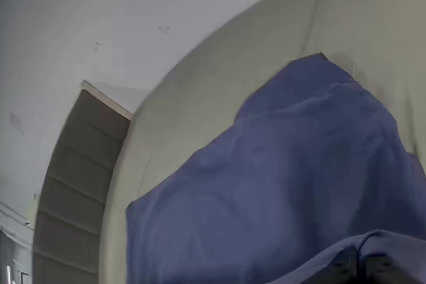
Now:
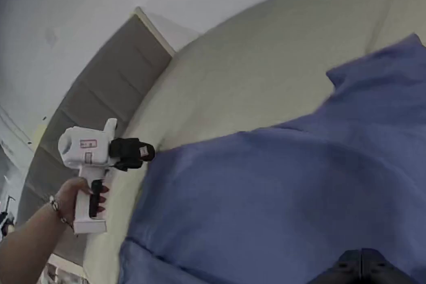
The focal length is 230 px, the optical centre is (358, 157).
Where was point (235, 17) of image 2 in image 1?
[174, 69]
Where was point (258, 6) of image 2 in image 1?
[192, 53]
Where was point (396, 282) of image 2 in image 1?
on the gripper
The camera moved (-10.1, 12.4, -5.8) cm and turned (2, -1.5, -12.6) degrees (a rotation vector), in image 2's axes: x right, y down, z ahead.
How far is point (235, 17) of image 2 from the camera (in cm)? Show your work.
In image 1: (174, 69)
Lens distortion: too large to triangulate
Depth by eye ≈ 79.4 cm
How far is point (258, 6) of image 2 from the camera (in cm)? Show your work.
In image 1: (192, 53)
Lens distortion: too large to triangulate
Depth by eye ≈ 75.9 cm
